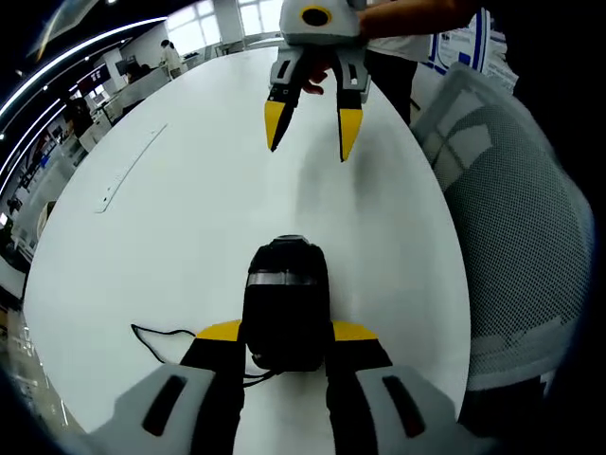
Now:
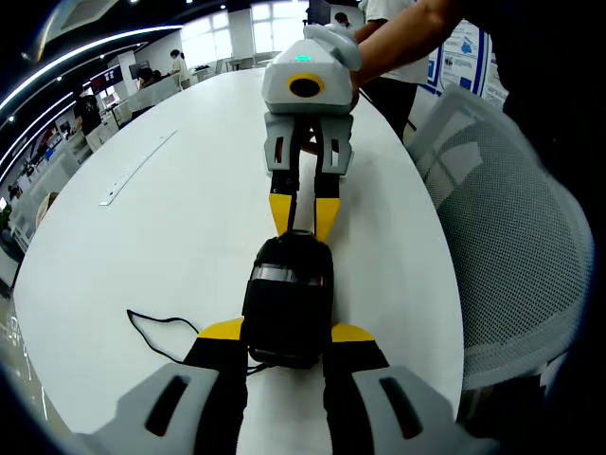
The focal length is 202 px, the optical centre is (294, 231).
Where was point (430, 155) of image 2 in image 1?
[436, 137]
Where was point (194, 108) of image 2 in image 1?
[185, 97]
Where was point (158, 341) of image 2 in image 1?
[165, 354]
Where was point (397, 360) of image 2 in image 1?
[400, 359]
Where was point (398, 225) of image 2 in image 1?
[404, 215]
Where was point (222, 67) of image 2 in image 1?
[211, 53]
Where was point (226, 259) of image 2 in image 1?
[225, 262]
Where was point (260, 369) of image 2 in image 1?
[268, 376]
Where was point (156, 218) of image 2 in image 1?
[152, 221]
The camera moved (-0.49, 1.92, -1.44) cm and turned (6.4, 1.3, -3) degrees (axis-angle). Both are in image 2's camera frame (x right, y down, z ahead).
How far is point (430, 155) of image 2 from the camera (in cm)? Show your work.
Same point in image 1: (436, 137)
Lens distortion: too large to triangulate
Estimated depth ~ 30.7 cm
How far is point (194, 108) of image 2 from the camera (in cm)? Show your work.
Same point in image 1: (185, 97)
Lens distortion: too large to triangulate
Estimated depth ~ 58.3 cm
